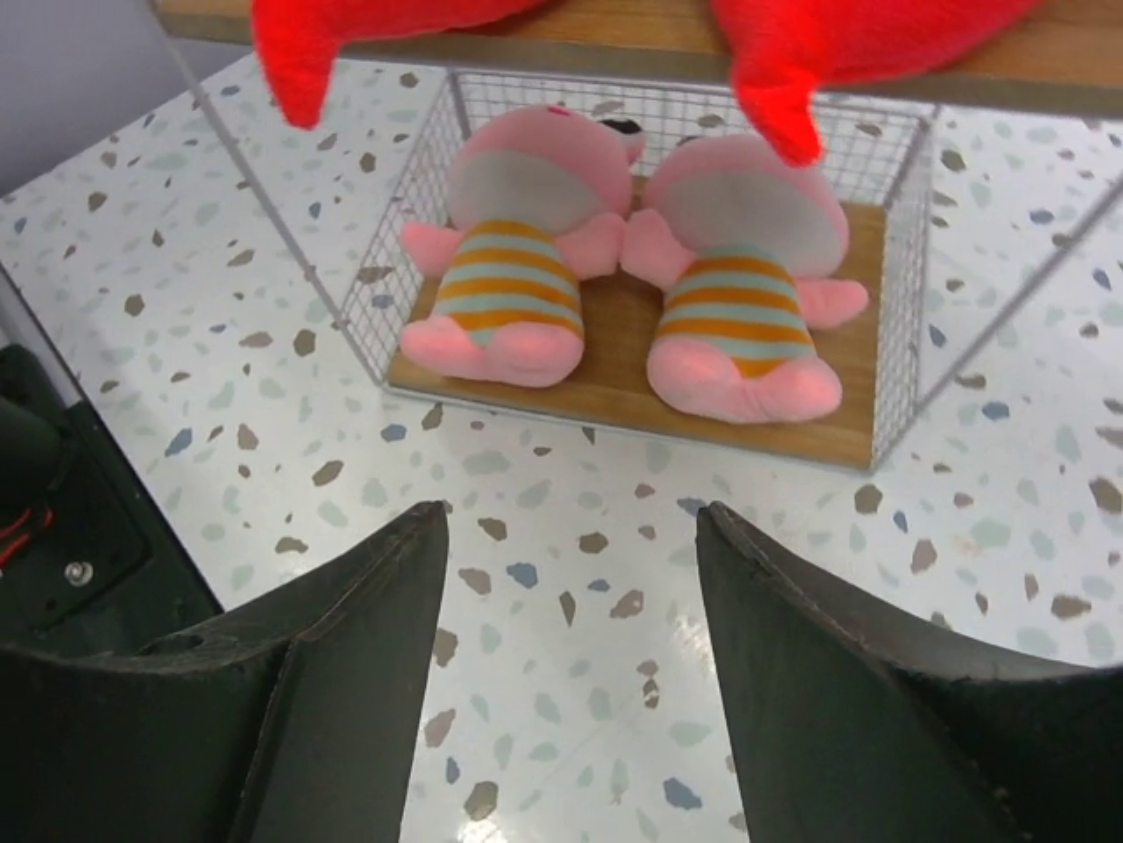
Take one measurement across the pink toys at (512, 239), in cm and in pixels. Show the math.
Physical size ≈ 15.9 cm
Edges: (484, 380), (540, 106)
Size in the image = √((540 - 484)² + (380 - 106)²) = 280 px
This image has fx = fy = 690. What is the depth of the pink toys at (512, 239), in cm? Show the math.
Distance from the camera = focal length · physical size / size in the image = 690 · 15.9 / 280 = 39.2 cm
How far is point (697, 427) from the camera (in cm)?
40.1
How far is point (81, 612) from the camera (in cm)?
38.6
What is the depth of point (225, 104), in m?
0.565
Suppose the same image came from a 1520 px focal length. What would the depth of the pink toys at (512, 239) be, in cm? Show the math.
Distance from the camera = focal length · physical size / size in the image = 1520 · 15.9 / 280 = 86.3 cm
